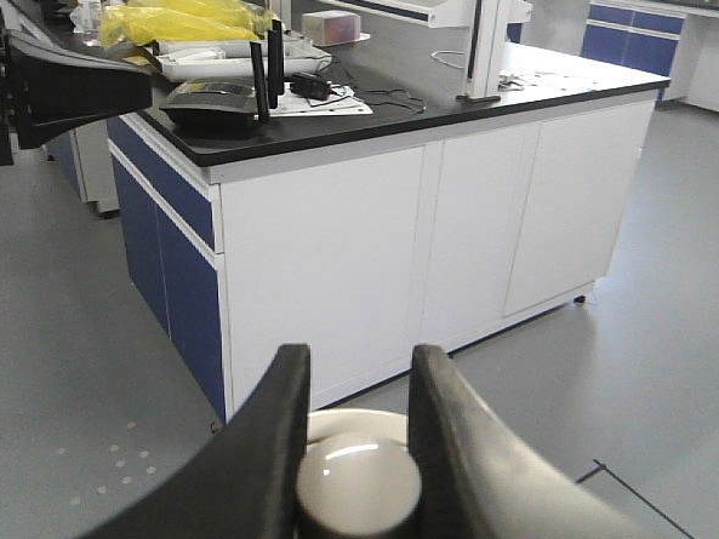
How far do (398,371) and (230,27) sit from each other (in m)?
1.098

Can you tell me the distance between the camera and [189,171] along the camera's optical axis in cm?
117.1

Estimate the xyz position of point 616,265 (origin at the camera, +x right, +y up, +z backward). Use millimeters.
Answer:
(1005, 15, -2347)

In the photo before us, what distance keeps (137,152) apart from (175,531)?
1.578 metres

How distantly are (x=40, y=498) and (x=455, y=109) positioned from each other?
1.253 metres

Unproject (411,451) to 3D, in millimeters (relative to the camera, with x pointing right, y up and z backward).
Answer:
(9, -31, -104)

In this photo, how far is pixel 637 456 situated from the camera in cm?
149.6

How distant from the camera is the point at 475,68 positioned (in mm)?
1385

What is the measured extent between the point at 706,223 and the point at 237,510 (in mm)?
3122

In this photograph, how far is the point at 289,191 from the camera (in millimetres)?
1187

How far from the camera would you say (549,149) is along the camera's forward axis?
1597 millimetres

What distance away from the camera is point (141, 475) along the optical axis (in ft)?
4.552

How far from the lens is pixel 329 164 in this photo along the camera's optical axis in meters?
1.210

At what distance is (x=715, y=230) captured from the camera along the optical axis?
2669 mm

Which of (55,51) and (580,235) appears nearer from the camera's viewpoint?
(55,51)

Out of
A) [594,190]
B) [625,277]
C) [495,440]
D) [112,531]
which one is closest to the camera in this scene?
[112,531]

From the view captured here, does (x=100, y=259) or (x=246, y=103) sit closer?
(x=246, y=103)

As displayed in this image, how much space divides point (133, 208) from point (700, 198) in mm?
2692

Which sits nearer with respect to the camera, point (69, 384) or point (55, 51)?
point (55, 51)

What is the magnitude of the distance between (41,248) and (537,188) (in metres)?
1.809

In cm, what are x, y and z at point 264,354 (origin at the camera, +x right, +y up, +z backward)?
(-21.3, -19.2, -135.9)

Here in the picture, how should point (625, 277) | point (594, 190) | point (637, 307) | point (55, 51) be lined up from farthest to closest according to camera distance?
point (625, 277) → point (637, 307) → point (594, 190) → point (55, 51)

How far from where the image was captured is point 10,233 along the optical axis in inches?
93.34
